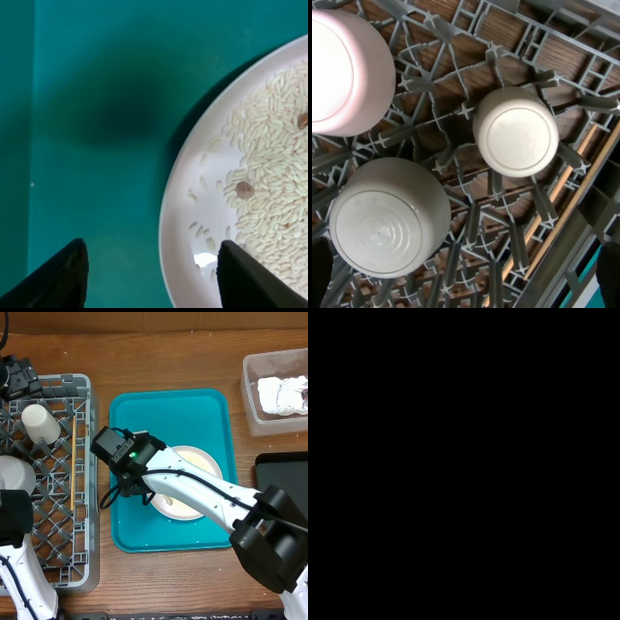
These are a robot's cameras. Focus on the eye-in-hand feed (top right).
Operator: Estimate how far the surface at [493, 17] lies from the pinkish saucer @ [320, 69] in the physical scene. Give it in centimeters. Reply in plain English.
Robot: approx 17.5cm
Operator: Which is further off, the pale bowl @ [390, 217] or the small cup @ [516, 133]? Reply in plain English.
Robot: It's the pale bowl.
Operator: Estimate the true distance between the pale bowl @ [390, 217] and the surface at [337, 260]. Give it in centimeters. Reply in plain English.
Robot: That's roughly 16.1cm.
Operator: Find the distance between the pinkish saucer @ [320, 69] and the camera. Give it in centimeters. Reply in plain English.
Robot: The depth is 22.1cm.
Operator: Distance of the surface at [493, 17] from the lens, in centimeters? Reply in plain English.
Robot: I'd say 28.5cm.
